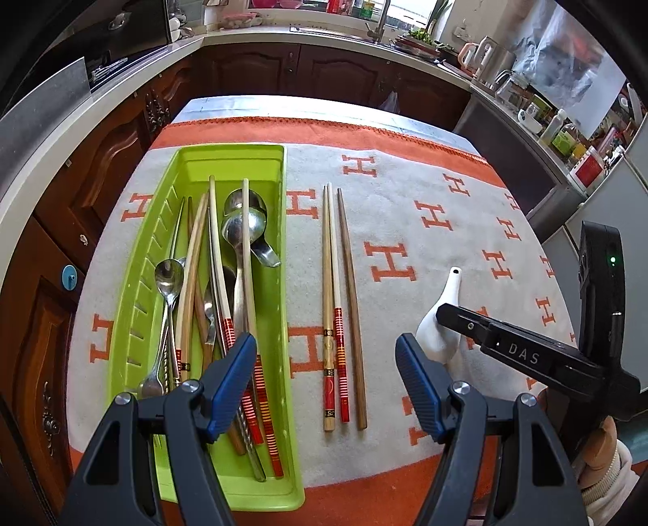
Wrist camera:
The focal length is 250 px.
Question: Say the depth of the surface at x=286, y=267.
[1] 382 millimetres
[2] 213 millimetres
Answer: [2] 213 millimetres

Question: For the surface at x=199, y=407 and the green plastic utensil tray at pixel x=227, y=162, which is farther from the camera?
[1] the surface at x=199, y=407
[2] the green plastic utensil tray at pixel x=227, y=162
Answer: [2] the green plastic utensil tray at pixel x=227, y=162

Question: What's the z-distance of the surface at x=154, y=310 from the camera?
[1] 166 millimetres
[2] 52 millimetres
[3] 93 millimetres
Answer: [1] 166 millimetres

